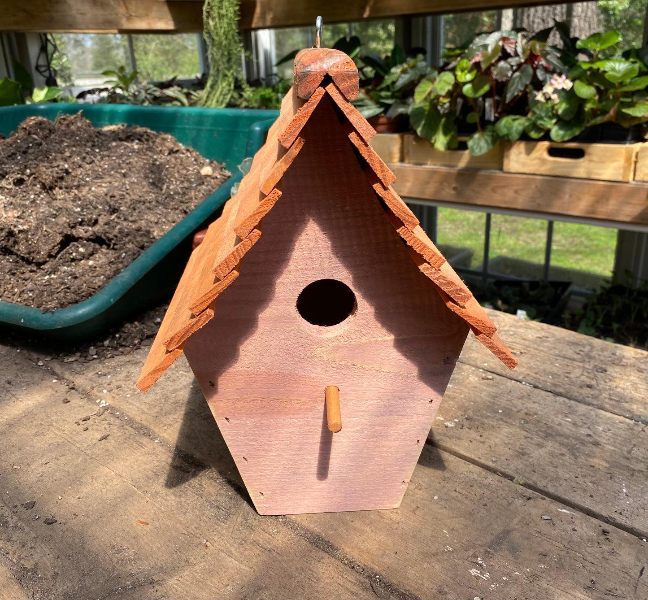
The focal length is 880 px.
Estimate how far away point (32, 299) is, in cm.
70.5
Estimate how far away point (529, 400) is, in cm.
62.6
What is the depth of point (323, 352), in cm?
51.0
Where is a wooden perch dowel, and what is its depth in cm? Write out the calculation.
Position in the image: (333, 409)
Edge pixels: (331, 385), (335, 432)
Apparent span = √((335 − 331)² + (432 − 385)²) = 47 px
Actual span ≈ 2.7 cm
Depth = focal length × actual span ÷ apparent span = 880 × 2.7 ÷ 47 = 50.6 cm
